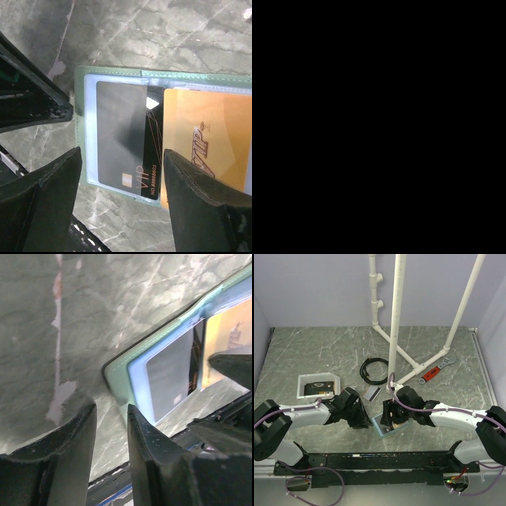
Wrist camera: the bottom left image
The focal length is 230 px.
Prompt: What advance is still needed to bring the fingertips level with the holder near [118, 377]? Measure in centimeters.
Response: 1.0 centimeters more.

